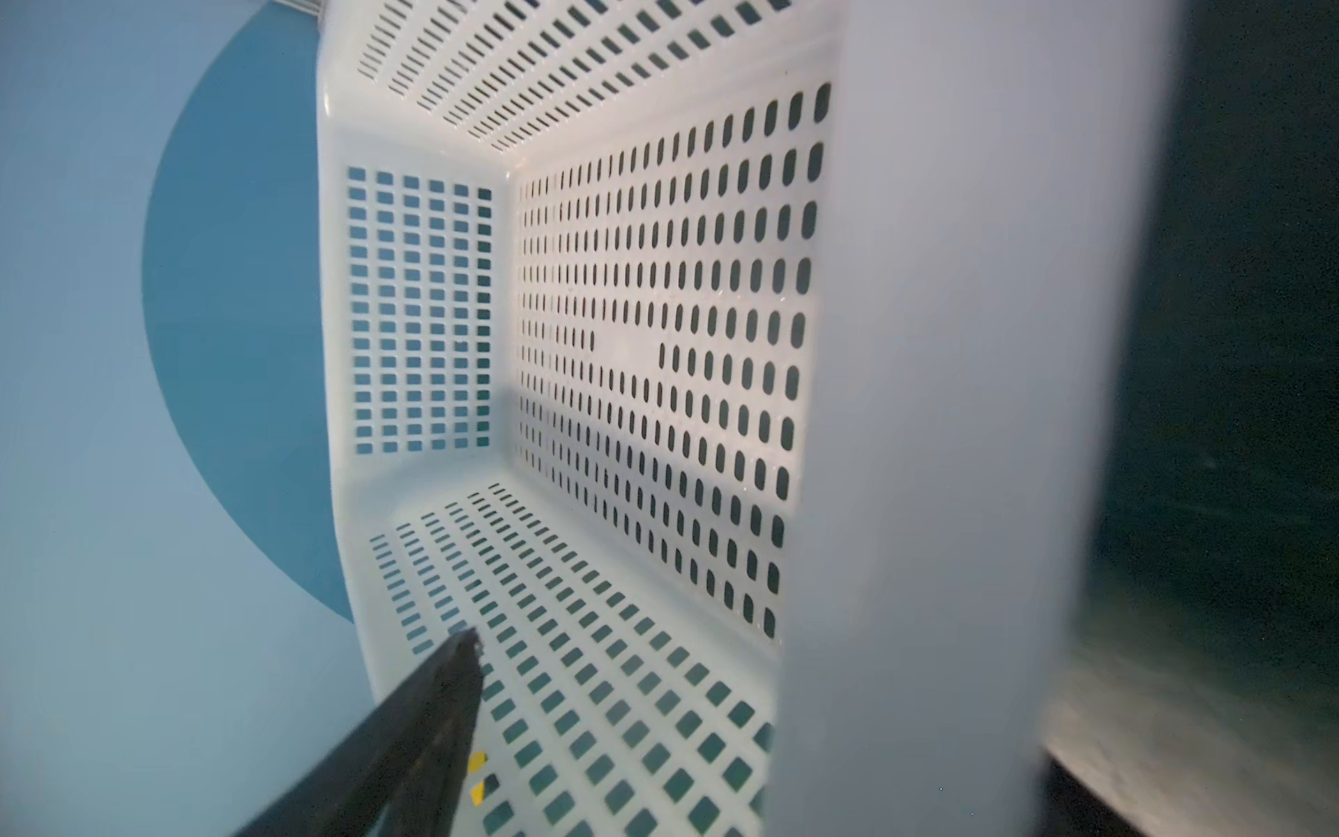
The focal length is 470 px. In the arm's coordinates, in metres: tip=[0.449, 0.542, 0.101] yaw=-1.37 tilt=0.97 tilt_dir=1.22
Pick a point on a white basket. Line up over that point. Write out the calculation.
White basket: pixel (583, 204)
Spot straight below the gripper: (856, 571)
Offset right in the picture ≈ -0.142 m
Offset up in the picture ≈ 0.139 m
Picture right, in the arm's axes = (cos(yaw), sin(yaw)) = (cos(-1.37), sin(-1.37)) = (0.199, -0.980)
Picture up, in the arm's axes = (-sin(yaw), cos(yaw)) = (0.980, 0.199)
Move = offset right × picture right + offset up × picture up = -0.142 × (0.199, -0.980) + 0.139 × (0.980, 0.199) = (0.108, 0.167) m
Goal = tip + move = (0.449, 0.542) + (0.108, 0.167) = (0.557, 0.709) m
Length of the move = √(0.108² + 0.167²) = 0.199 m
Lined up already (within 0.02 m)? 0.199 ≥ 0.02, so no
